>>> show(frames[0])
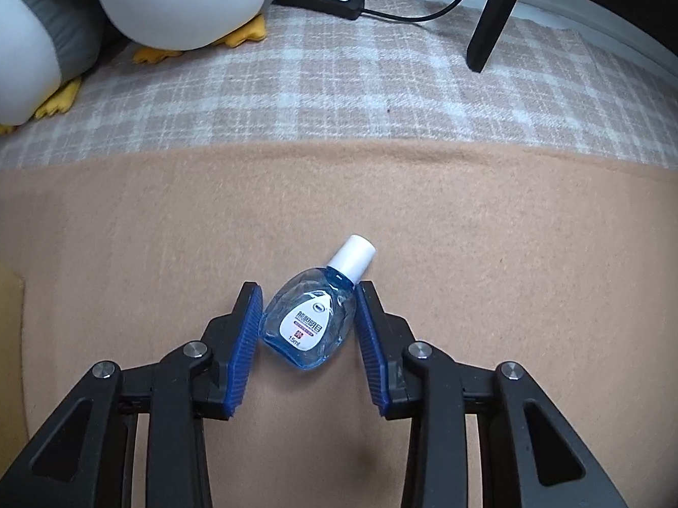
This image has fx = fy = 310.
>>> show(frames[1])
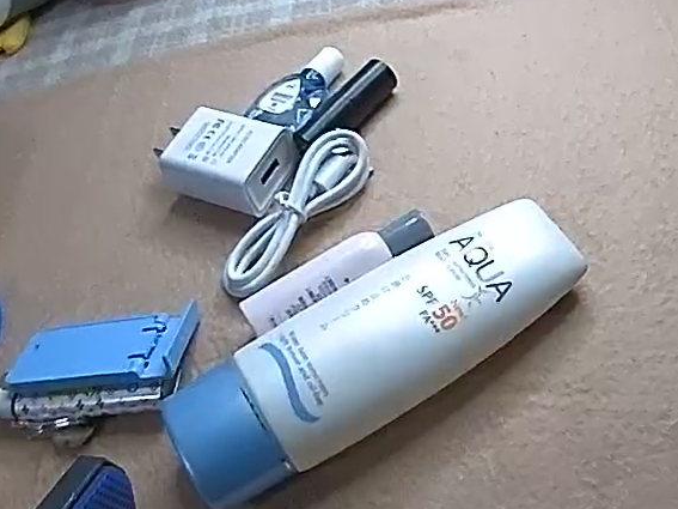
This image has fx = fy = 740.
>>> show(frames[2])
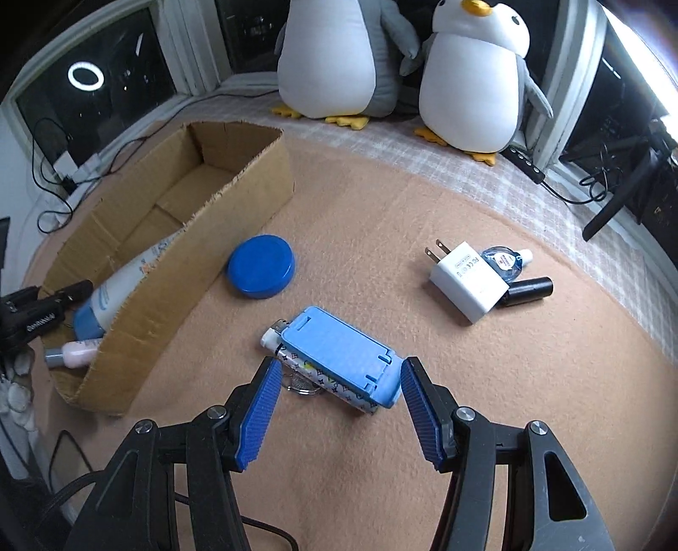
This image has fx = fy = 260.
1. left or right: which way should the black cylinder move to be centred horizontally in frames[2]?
left
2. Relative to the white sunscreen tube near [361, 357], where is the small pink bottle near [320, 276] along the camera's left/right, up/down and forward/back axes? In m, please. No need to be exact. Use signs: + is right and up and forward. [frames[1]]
(-0.02, 0.02, 0.03)
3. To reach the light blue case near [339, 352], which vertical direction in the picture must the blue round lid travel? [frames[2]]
down
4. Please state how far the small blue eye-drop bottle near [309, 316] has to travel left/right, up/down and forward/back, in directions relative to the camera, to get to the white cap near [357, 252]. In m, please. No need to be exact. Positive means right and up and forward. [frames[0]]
(0.02, 0.02, 0.02)
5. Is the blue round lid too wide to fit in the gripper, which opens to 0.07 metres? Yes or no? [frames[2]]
No
